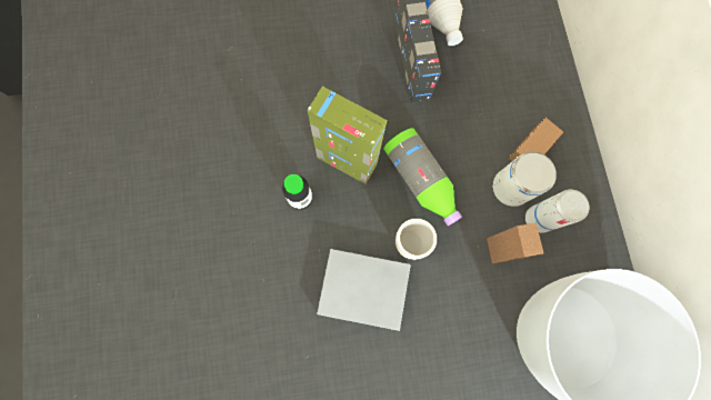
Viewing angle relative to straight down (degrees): 12
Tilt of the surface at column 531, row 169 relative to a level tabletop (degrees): 0
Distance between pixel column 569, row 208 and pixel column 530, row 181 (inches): 2.9
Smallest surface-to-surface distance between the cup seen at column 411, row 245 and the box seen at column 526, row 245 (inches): 4.3
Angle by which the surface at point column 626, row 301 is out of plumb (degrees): 9
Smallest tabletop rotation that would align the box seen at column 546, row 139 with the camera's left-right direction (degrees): 47
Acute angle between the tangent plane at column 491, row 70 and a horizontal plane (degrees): 0
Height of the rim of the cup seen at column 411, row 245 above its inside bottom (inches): 2.9
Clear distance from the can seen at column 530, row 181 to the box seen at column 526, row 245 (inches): 2.3
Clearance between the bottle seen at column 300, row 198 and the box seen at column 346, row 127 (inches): 2.4
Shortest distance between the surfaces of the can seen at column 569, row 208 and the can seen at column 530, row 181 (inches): 0.5
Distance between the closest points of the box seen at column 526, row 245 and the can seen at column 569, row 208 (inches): 2.0
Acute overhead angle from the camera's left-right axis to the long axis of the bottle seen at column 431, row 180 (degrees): 58
